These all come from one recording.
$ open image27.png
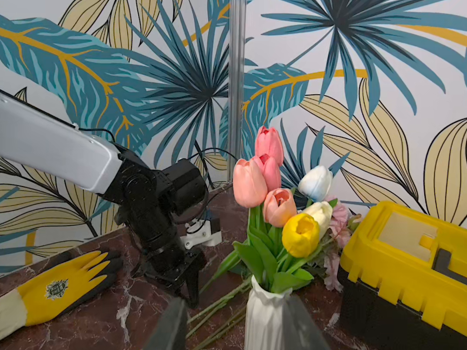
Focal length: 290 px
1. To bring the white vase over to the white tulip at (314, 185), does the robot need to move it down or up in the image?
Up
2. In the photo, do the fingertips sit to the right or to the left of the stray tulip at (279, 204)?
Left
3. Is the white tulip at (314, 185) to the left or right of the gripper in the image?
Right
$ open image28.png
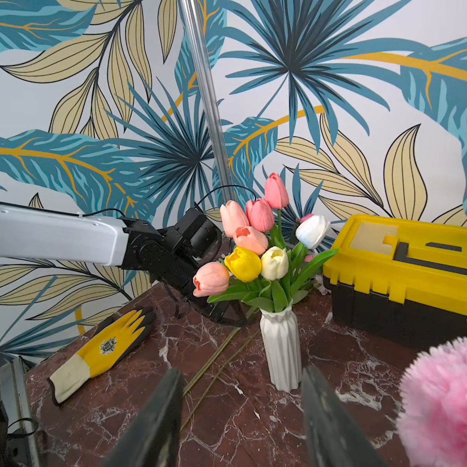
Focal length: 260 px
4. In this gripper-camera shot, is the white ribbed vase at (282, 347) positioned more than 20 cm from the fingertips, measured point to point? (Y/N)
Y
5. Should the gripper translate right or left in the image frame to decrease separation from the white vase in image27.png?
Right
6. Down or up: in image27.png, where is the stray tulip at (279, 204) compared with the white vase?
Up
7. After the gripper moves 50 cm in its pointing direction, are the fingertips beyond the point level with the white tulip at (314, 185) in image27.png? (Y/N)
Y
